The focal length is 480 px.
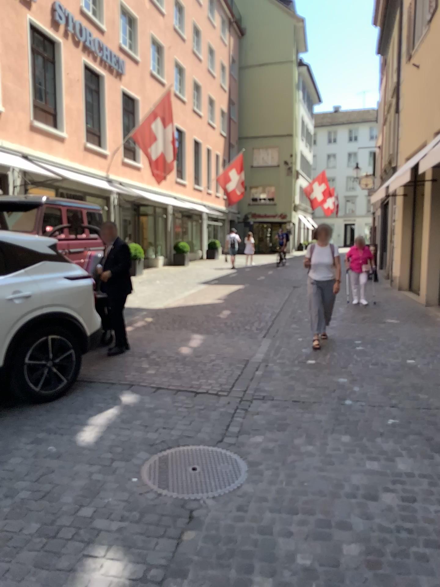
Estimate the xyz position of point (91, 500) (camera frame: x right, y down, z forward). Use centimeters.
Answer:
(-75, 121, 281)

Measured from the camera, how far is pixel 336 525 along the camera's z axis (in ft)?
8.44

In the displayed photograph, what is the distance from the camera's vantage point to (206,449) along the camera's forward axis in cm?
349

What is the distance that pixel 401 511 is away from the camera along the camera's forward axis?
268cm

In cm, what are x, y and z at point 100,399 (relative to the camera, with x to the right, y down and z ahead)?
(-111, 99, 447)

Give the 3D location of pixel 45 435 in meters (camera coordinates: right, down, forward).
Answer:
(-1.34, 1.10, 3.67)

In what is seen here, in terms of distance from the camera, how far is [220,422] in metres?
4.04

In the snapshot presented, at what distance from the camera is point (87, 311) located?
4902mm

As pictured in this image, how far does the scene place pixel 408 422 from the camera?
3957 millimetres

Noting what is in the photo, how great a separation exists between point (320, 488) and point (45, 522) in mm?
1599

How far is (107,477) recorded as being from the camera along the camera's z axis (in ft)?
10.1

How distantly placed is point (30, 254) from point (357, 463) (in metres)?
3.43

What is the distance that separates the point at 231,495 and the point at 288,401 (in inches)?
67.4

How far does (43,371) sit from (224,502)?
2.36 meters

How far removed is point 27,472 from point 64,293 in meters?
1.84

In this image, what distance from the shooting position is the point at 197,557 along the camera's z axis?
234 cm

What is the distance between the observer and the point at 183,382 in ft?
16.3
